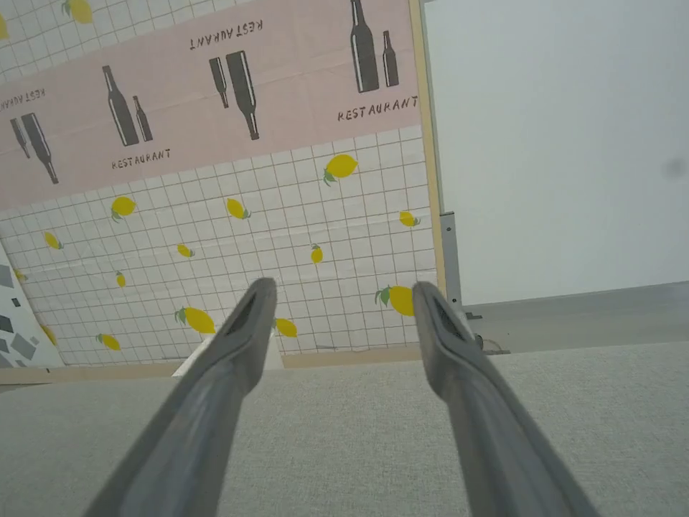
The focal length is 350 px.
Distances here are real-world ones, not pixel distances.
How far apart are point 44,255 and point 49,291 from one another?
0.124 meters

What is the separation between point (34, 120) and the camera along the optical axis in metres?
0.876

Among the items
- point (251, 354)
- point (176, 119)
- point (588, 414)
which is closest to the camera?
point (251, 354)

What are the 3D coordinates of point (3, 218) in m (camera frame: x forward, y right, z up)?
(0.991, -1.017, 0.119)

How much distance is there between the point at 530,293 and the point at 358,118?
0.700 meters

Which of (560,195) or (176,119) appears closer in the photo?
(176,119)

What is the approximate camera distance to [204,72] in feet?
2.575

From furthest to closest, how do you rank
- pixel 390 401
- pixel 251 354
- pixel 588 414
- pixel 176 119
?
pixel 176 119, pixel 390 401, pixel 588 414, pixel 251 354

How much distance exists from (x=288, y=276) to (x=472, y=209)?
21.00 inches

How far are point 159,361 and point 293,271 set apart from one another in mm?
569

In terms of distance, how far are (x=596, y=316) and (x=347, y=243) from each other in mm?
760

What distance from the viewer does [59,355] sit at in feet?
3.808

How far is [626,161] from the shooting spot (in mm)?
894

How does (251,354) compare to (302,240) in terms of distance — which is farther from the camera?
(302,240)

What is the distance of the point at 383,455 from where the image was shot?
0.949 feet

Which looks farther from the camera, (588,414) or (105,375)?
(105,375)

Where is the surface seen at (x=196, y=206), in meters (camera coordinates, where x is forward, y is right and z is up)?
(0.894, -0.378, 0.134)

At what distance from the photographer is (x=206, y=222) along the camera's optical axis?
906 mm

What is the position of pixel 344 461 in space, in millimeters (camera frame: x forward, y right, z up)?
(290, 0, -166)

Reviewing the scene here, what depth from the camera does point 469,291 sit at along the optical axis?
1.063 metres

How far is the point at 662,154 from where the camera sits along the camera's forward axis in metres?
0.877

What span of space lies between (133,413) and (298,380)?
7.69 inches

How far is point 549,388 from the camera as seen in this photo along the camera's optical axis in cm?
33.5
